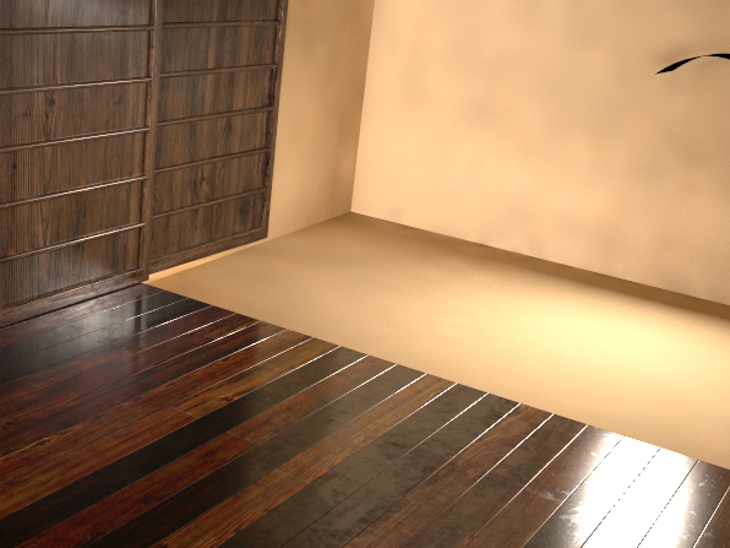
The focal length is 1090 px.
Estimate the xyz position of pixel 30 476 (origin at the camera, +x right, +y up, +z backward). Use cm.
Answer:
(-88, -53, -279)

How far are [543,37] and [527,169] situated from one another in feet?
2.09

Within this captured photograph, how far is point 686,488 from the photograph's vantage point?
3189mm

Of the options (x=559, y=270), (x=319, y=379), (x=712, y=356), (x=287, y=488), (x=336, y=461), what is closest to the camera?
(x=287, y=488)

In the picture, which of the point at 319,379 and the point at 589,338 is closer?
the point at 319,379

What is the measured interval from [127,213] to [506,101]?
6.88 feet

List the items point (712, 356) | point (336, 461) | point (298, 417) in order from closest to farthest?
point (336, 461) → point (298, 417) → point (712, 356)

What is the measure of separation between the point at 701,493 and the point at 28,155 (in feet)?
7.96

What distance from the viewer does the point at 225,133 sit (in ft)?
15.6

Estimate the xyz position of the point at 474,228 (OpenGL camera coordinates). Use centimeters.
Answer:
(56, 23, -563)

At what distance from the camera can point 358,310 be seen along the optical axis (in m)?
4.49

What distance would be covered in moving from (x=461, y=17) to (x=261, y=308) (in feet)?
6.44

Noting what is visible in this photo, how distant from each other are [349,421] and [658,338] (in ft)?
5.72

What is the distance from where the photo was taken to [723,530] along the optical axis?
297cm

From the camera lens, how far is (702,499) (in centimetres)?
313

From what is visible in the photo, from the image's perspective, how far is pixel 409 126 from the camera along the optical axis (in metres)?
5.69

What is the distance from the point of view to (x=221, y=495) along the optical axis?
282 cm

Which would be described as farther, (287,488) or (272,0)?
(272,0)

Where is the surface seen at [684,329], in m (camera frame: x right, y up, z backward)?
(1.36, -0.24, -4.70)

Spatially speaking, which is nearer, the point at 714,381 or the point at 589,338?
the point at 714,381

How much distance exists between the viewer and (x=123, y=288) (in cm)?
428

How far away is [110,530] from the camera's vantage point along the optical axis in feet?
8.52

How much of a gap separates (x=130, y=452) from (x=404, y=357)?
4.44 ft
